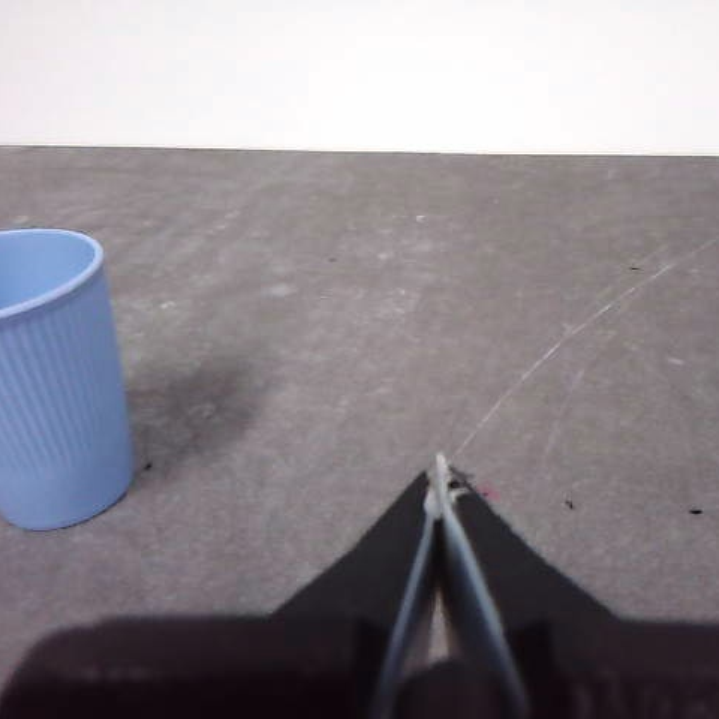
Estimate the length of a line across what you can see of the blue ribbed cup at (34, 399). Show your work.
Actual size ≈ 12.5 cm
Edge pixels: (16, 231), (49, 527)
Size in pixels = √((49 − 16)² + (527 − 231)²) = 298 px
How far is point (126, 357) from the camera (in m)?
0.396
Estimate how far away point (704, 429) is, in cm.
32.9
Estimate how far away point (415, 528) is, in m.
0.103
